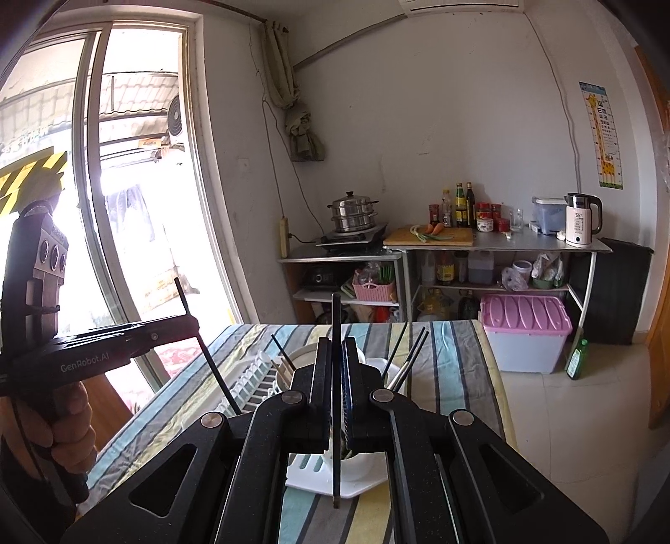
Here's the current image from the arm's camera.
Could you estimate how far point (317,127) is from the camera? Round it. 1.6 meters.
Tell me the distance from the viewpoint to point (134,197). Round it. 2.0 meters.
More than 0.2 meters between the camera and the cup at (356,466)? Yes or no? Yes.
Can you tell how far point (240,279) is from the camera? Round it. 1.4 meters.
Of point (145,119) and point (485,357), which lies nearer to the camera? Point (485,357).
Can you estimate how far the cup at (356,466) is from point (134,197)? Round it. 3.0 meters.
